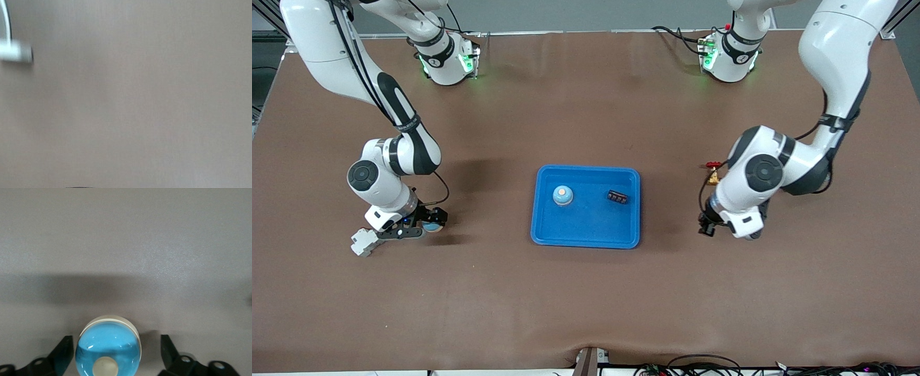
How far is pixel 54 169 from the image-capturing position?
0.858ft

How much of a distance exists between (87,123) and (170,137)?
6.7 cm

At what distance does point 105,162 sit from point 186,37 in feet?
0.380

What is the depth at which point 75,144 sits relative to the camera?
0.261 m

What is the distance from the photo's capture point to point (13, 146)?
0.259 metres

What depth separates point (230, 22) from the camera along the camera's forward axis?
263 mm

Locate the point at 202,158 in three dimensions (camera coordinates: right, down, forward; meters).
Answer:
(0.061, 0.052, 0.267)

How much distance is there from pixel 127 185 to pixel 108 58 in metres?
0.104

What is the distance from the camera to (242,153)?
26.8cm

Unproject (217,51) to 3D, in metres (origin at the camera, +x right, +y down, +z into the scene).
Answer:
(0.069, -0.032, 0.263)

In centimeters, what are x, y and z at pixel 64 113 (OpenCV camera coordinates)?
(-4.9, 1.6, 26.0)

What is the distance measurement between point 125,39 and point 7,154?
13.1 centimetres

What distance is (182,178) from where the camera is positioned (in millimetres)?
267

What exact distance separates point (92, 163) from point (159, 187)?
5.8cm

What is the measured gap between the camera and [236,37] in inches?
10.38

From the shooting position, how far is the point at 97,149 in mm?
262

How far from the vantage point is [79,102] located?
0.854 feet

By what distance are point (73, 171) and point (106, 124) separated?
0.047 m
